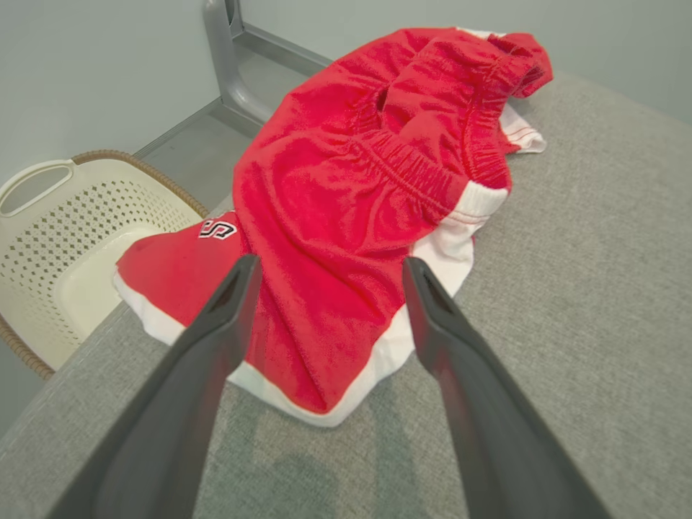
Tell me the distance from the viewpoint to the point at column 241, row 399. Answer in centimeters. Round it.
15 centimeters.

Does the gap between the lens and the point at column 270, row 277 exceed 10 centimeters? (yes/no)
Yes.

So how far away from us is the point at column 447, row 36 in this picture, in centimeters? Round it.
21 centimeters.

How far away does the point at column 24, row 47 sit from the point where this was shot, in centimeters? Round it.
35 centimeters.

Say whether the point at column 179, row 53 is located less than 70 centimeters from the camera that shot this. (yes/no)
Yes.

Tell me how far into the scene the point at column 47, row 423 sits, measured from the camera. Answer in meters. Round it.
0.15 meters.

